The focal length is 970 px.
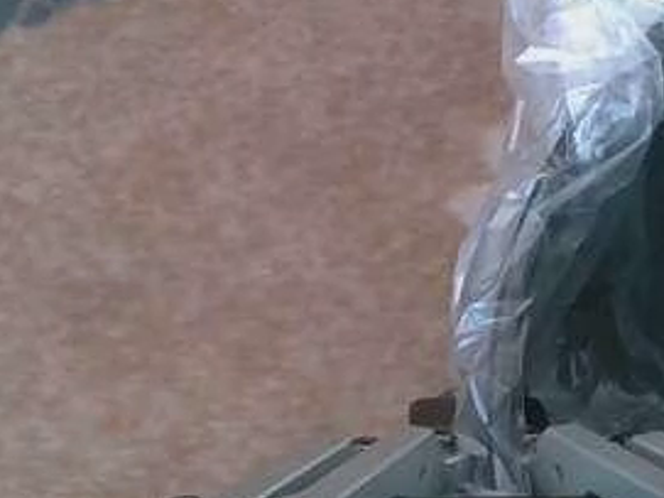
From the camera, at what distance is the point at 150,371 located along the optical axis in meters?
0.485

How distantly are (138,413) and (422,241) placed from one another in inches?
6.56

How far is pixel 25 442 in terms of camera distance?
47.1 cm

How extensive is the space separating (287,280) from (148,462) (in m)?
0.111

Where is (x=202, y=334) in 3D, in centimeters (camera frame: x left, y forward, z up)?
(6.3, 49.3, -4.2)

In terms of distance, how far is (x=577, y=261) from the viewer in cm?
17.8

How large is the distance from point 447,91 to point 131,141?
0.180 m

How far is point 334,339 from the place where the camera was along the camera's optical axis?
492 millimetres

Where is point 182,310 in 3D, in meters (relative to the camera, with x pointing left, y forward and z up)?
(0.074, 0.499, -0.030)

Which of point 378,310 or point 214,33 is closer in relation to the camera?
point 378,310

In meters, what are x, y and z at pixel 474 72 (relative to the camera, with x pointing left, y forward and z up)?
(-0.084, 0.561, 0.104)

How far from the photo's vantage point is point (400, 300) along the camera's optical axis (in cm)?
50.0

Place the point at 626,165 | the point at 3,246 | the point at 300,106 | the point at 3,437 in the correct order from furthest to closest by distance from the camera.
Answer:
the point at 300,106 > the point at 3,246 > the point at 3,437 > the point at 626,165

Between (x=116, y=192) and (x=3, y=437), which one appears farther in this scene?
(x=116, y=192)

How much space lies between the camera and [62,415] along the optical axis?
18.77 inches

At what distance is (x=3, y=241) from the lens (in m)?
0.515

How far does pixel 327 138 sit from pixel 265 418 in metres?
0.160

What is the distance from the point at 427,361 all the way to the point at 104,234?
0.594 feet

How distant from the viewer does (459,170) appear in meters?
0.533

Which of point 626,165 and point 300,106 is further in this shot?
point 300,106

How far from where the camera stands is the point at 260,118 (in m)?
0.547

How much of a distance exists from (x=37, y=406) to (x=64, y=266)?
73 mm

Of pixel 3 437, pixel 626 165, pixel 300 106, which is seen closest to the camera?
pixel 626 165
